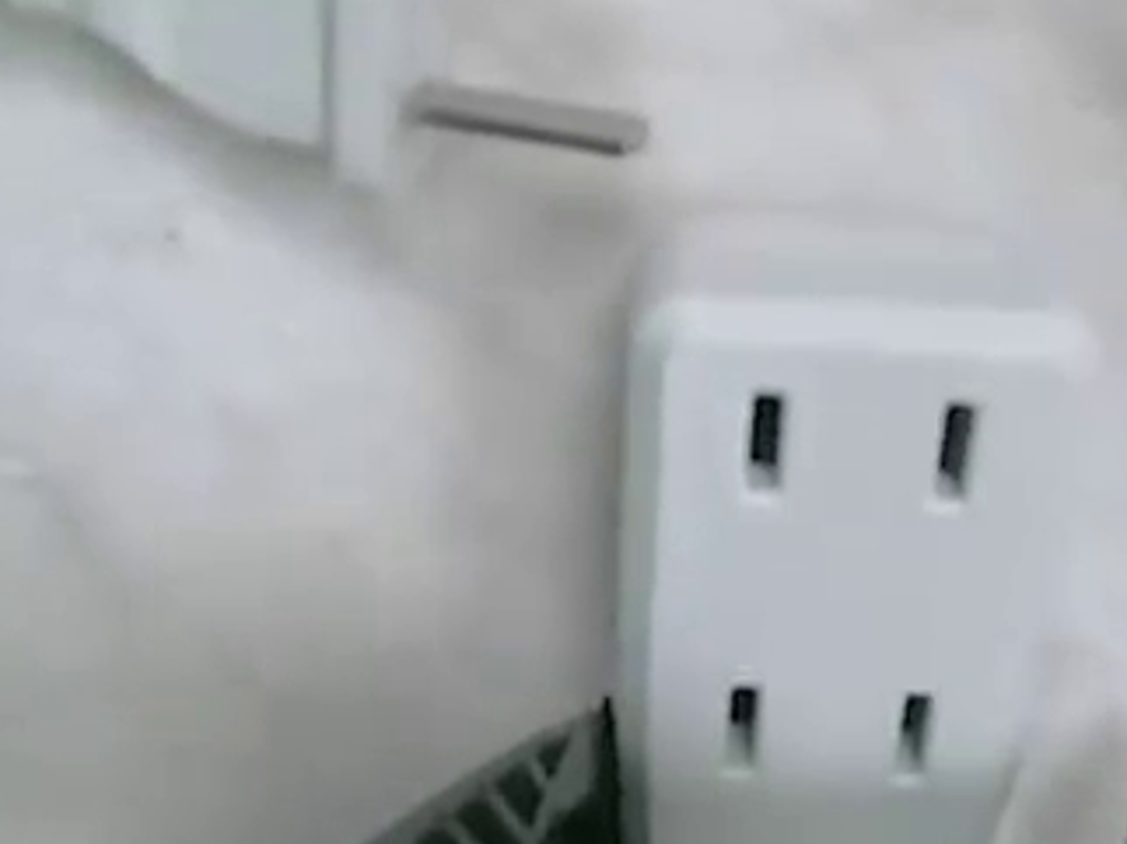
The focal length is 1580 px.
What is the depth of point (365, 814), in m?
0.138
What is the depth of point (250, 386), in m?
0.123
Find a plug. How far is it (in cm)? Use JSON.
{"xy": [848, 411], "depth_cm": 9.9}
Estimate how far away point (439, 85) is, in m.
0.113
